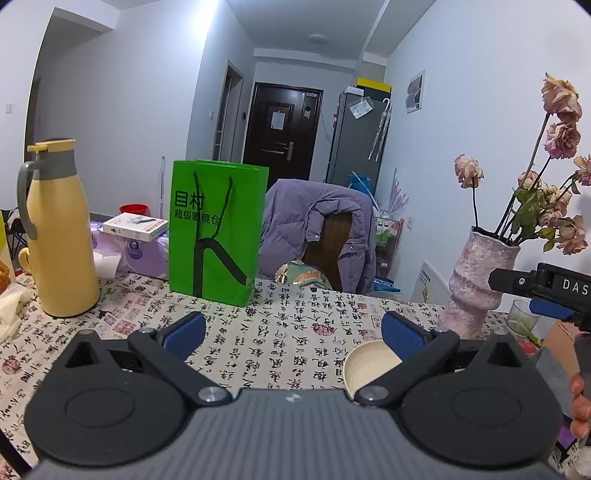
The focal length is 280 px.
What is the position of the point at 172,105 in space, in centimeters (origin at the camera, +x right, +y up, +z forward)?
(-126.0, 144.6, 239.1)

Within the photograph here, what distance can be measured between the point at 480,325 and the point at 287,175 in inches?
182.74

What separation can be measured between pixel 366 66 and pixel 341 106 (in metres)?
1.076

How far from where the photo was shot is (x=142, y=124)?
245.4 centimetres

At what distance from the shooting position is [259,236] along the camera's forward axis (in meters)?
0.595

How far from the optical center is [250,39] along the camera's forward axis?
3.472 meters

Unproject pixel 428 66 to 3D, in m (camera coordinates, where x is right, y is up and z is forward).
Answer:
(1.065, 1.419, 1.658)

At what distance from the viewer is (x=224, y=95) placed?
11.046ft

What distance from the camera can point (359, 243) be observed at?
1.157 meters

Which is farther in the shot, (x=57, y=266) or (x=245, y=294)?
(x=245, y=294)

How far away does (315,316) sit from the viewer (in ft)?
1.863

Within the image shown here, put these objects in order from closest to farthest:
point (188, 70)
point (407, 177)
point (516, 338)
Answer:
point (516, 338) < point (407, 177) < point (188, 70)

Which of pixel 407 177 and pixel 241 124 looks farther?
pixel 241 124

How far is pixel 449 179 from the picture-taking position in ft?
4.517

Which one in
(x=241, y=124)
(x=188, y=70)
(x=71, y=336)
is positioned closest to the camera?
(x=71, y=336)

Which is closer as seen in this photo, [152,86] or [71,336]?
[71,336]

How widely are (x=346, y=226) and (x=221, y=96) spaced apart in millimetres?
2918

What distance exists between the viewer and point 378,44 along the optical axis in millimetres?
2655

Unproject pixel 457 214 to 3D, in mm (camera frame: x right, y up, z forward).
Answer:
(850, 163, 1252)

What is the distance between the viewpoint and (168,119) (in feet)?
8.018

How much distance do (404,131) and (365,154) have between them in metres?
0.751

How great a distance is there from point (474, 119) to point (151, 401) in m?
1.580

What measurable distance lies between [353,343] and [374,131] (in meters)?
2.874
